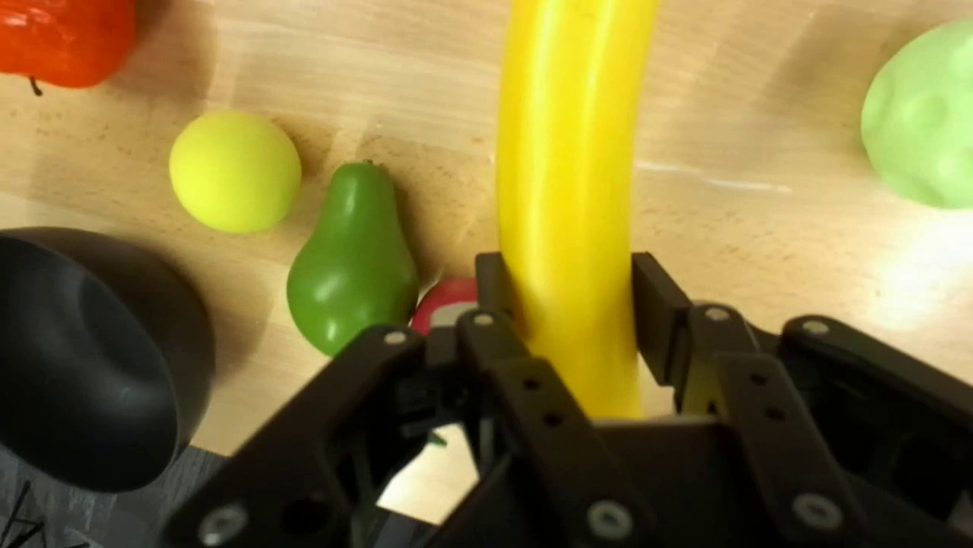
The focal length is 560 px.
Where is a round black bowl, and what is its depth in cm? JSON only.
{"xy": [106, 329], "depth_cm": 38.2}
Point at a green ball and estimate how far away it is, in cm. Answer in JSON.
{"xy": [917, 113], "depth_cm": 18.4}
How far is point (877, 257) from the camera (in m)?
0.248
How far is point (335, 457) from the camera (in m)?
0.092
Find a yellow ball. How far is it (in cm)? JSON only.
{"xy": [234, 160], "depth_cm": 25.0}
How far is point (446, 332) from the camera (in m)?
0.130
